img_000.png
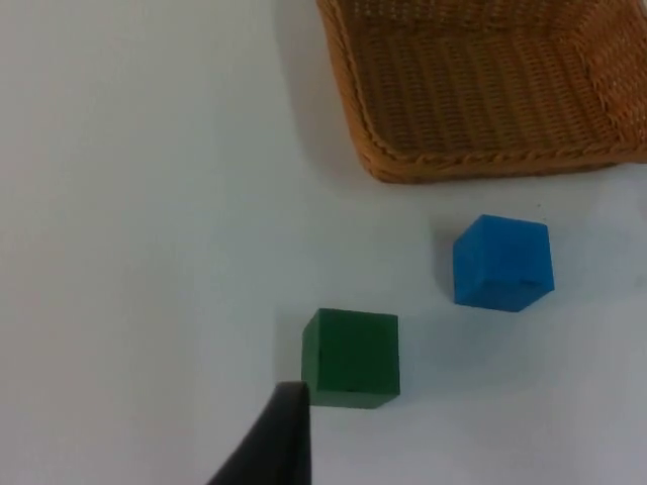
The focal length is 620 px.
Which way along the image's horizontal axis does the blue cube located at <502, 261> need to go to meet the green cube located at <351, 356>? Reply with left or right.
left
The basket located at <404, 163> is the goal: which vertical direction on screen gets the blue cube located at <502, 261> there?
up
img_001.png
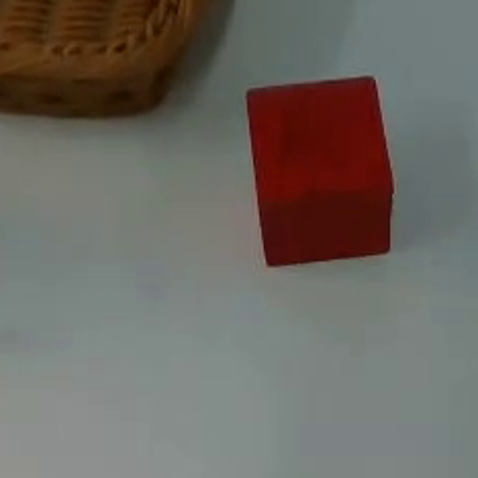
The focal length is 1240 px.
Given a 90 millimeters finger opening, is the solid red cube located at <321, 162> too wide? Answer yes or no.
no
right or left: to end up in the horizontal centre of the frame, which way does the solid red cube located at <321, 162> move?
left
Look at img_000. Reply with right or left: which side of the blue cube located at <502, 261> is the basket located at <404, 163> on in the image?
left
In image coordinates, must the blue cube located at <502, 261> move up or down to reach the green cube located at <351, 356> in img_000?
down
